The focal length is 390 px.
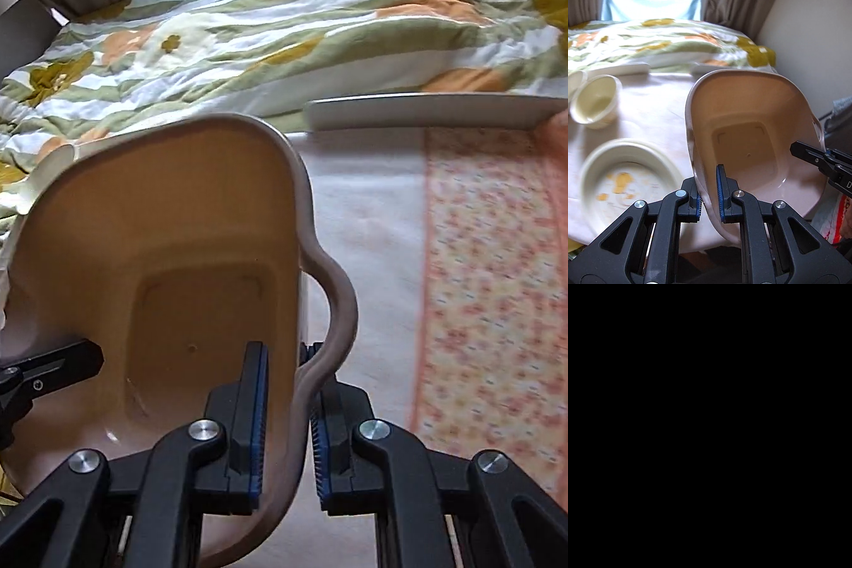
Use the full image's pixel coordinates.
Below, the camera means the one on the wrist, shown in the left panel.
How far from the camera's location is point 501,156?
0.924 feet

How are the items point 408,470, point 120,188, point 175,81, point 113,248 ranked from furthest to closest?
point 175,81, point 113,248, point 120,188, point 408,470

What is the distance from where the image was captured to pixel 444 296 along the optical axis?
0.834ft

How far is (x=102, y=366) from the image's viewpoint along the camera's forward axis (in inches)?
6.89

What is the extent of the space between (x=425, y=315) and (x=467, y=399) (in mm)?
65

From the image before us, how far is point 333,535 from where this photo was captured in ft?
0.69

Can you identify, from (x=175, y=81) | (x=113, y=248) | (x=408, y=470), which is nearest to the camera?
(x=408, y=470)

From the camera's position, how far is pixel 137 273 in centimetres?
18.8

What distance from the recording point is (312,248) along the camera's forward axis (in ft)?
0.31

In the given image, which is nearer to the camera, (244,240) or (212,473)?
(212,473)

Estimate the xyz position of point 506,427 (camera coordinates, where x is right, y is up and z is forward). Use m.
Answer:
(0.139, -0.093, 0.203)

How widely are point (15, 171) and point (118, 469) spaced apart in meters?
1.11

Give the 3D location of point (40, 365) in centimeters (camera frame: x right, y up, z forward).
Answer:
(-10.5, -3.7, 14.2)

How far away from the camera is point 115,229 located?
17.5 centimetres

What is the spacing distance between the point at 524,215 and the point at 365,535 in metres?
0.25

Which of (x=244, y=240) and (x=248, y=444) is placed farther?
(x=244, y=240)

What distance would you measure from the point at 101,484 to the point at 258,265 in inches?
4.62

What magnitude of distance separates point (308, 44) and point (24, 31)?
1.31 meters

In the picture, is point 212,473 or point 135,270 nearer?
point 212,473

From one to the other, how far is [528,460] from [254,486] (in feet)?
0.69

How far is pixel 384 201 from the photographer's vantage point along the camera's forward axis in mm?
302

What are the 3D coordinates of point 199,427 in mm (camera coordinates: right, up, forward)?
(-18, -32, 80)

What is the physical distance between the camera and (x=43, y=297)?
0.524 feet
